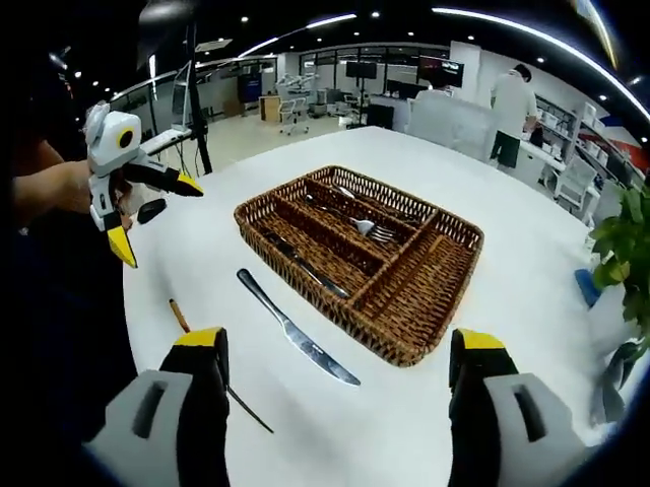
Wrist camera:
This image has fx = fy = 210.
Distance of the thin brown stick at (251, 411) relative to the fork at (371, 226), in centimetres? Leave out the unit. 31.8
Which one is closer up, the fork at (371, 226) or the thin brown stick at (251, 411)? thin brown stick
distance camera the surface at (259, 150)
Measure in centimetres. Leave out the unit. 291.0
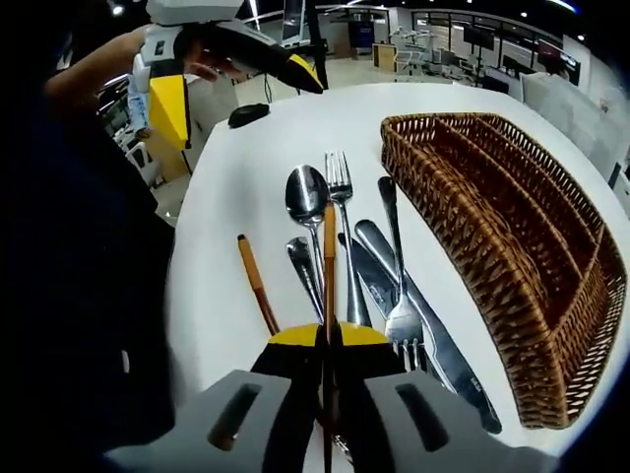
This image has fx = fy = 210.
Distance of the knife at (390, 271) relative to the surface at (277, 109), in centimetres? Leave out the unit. 43.7
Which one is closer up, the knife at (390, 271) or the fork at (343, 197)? knife
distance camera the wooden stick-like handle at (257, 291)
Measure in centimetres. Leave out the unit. 15.2
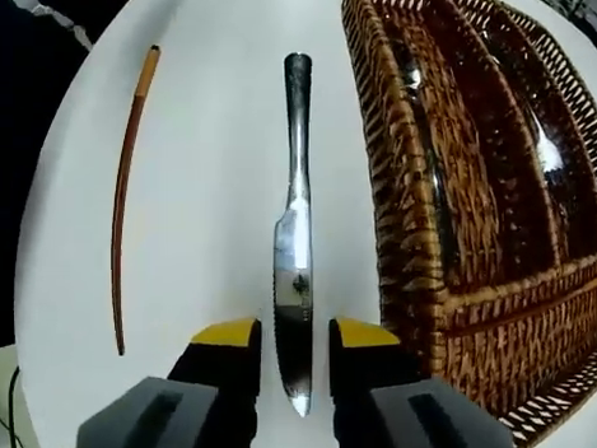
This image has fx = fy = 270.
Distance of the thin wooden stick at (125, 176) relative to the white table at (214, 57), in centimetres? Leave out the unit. 11.2
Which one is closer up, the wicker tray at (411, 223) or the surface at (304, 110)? wicker tray at (411, 223)
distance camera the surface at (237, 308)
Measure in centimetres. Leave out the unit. 13.1
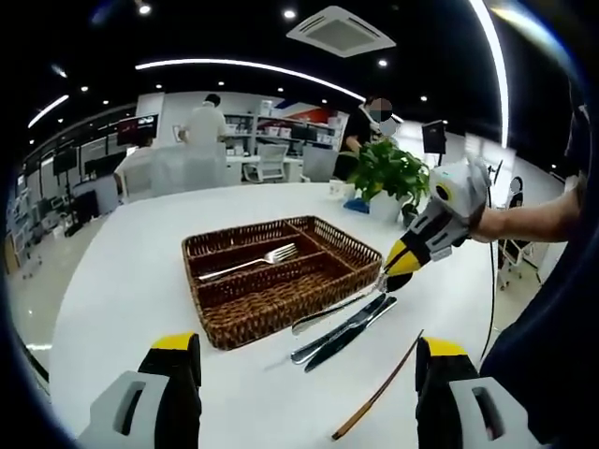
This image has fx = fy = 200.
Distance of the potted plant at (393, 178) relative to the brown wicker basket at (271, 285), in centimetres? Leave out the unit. 55.4
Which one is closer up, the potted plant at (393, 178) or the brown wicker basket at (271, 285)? brown wicker basket
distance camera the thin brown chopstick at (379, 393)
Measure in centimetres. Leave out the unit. 17.8
